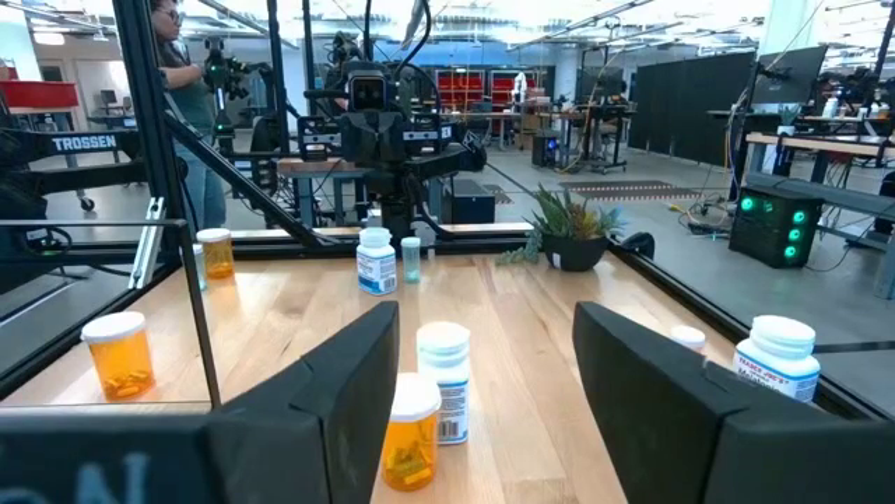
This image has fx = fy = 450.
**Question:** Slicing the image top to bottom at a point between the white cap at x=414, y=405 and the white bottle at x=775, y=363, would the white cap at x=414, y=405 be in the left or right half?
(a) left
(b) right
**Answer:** a

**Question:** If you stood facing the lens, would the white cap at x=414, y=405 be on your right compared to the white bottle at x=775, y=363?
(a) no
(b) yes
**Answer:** b

